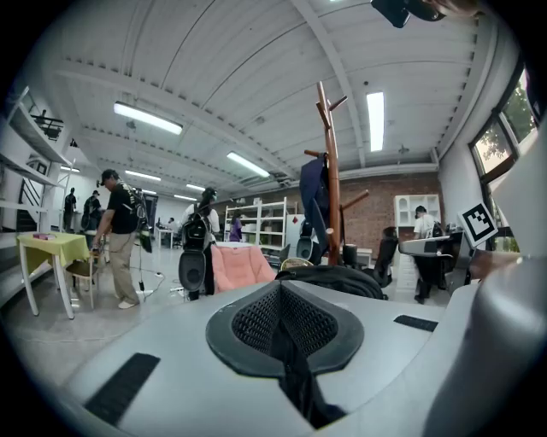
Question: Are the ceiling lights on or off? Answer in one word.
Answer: On

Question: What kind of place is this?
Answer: It is a large indoor workspace with desks, shelves and several people.

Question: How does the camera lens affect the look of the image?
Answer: The wide fisheye lens bends straight lines and leaves the corners dark.

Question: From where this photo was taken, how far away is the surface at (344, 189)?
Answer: Somewhere near 326 cm.

